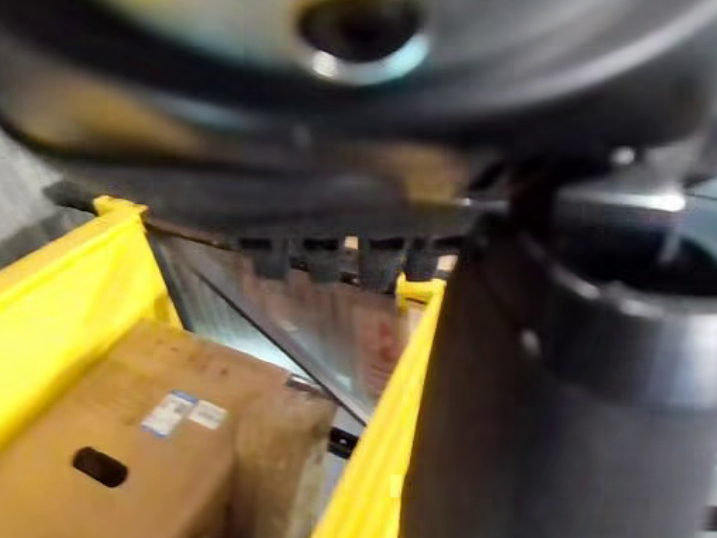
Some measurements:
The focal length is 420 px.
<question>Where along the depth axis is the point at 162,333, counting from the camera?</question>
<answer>63.3 cm.</answer>
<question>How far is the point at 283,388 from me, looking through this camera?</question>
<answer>52.3 cm.</answer>
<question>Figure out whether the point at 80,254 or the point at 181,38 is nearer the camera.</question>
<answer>The point at 181,38.</answer>
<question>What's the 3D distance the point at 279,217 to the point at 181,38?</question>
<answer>2.7 cm.</answer>
